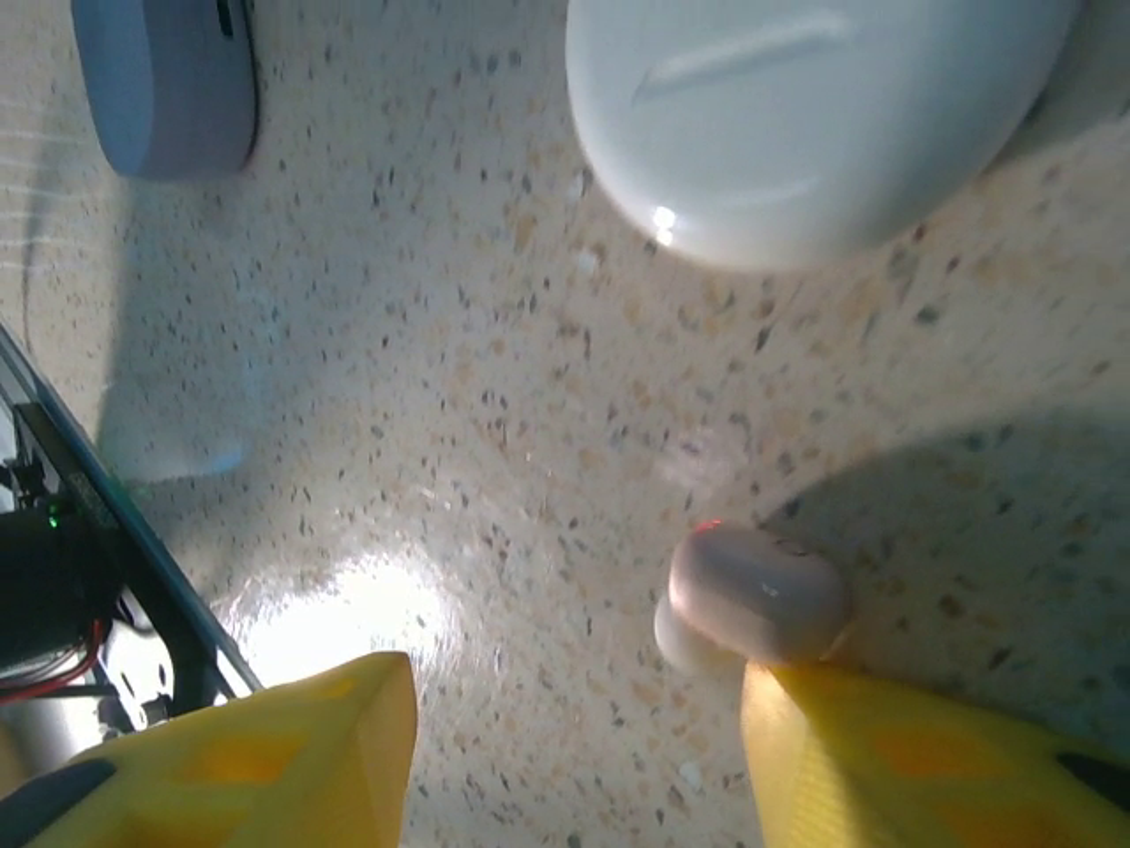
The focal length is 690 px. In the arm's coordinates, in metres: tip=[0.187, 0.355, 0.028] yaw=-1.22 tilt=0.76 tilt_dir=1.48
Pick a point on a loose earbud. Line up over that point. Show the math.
Loose earbud: pixel (754, 598)
Spot straight below the gripper: (654, 641)
Gap right in the picture: about 0.021 m
Gap up in the picture: about 0.017 m
Picture right, in the arm's axes = (cos(yaw), sin(yaw)) = (cos(-1.22), sin(-1.22)) = (0.344, -0.939)
Picture up, in the arm's axes = (-sin(yaw), cos(yaw)) = (0.939, 0.344)
Move = gap right * picture right + gap up * picture up = 0.021 * (0.344, -0.939) + 0.017 * (0.939, 0.344) = (0.023, -0.014) m
Target = tip + move = (0.187, 0.355) + (0.023, -0.014) = (0.210, 0.341) m
Length of the move = sqrt(0.023^2 + (-0.014)^2) = 0.027 m
Lined up already (within 0.02 m)? 0.027 >= 0.02, so no
